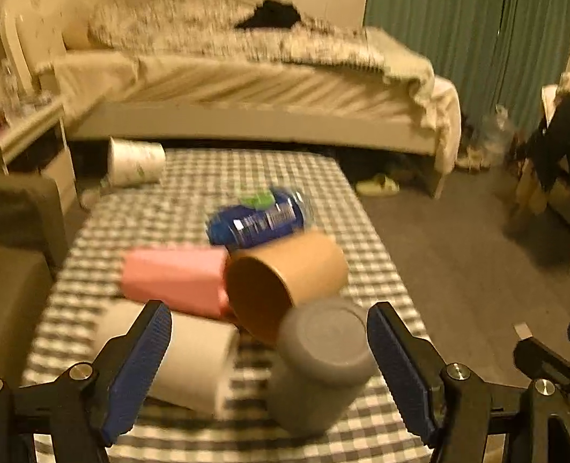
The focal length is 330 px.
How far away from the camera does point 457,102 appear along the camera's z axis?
1.325m

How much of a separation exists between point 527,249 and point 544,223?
0.493 meters

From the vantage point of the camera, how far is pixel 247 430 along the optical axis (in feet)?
0.724

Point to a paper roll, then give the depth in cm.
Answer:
(133, 164), 42.9 cm

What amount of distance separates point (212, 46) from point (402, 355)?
4.548 ft

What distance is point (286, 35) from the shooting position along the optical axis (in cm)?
129.6

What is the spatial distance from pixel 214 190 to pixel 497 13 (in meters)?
3.598

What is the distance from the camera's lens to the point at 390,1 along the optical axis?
224.7 cm

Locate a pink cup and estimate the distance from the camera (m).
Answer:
[174, 278], 0.269 m

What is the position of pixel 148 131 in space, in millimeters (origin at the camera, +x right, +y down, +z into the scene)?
(-548, -405, 1211)

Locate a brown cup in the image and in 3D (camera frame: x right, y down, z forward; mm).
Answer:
(280, 276), at (-3, 33, 240)

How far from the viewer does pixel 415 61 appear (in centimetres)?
128.5

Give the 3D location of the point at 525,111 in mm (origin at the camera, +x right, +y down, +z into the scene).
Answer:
(2274, -1089, 2342)

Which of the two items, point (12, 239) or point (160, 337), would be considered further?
point (12, 239)

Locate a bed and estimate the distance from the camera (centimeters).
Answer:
(253, 79), 118.3 centimeters

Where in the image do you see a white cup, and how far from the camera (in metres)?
[189,362], 0.197 metres

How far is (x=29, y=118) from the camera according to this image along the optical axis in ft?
2.594

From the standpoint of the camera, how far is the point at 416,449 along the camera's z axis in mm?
212

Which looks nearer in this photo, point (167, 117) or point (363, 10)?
point (167, 117)

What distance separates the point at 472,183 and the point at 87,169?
7.368 ft

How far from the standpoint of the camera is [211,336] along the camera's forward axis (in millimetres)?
211

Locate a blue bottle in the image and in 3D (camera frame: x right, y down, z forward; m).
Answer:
(259, 217), at (-0.026, -0.014, 0.337)
